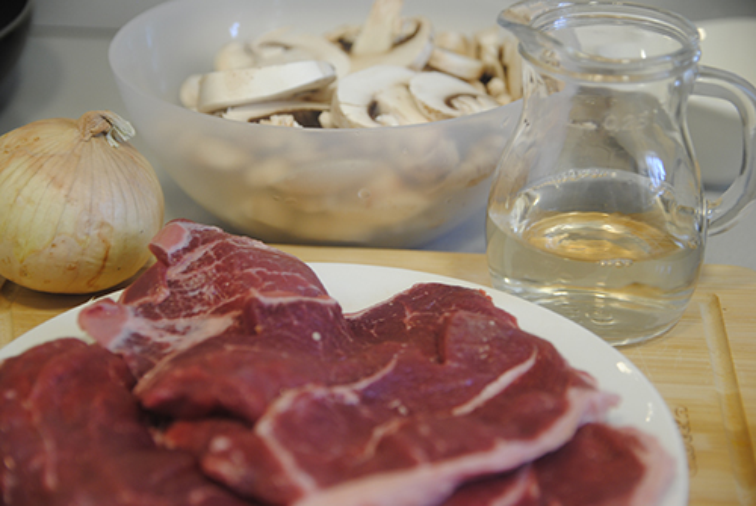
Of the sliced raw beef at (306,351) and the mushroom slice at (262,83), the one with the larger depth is the mushroom slice.
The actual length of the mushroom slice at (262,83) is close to 5.7 centimetres.
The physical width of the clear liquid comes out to 7.7 centimetres.
